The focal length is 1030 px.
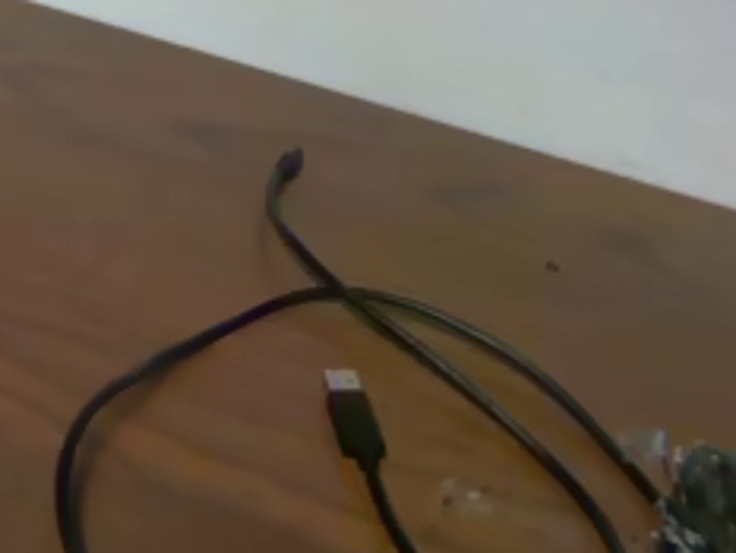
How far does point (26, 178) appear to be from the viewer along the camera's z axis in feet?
1.458

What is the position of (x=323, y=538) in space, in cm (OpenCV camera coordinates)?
(-1.5, 8.1, 33.1)

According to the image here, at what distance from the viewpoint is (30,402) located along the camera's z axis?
33.5 cm

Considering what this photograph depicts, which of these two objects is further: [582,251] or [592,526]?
[582,251]

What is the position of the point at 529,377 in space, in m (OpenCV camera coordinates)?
(0.060, 0.039, 0.435)

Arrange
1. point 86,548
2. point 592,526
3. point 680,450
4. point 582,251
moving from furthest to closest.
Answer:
point 582,251, point 680,450, point 592,526, point 86,548

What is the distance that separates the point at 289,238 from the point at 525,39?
0.211 metres

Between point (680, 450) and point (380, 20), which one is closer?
point (680, 450)

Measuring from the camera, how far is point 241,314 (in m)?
0.411

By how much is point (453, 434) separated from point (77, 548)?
0.151m

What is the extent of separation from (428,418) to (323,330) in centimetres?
5.4

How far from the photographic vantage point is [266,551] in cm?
32.0

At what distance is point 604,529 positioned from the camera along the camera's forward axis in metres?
0.375

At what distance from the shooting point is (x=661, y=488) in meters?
0.406

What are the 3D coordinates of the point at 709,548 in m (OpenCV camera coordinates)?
(0.026, 0.022, 0.093)

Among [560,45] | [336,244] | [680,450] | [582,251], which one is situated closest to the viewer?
[680,450]

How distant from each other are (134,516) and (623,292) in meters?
0.282

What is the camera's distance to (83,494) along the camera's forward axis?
1.021 ft

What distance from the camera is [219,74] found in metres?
0.593

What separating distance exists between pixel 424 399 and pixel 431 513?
0.186ft

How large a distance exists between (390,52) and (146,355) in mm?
296

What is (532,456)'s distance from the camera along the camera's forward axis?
39.8cm
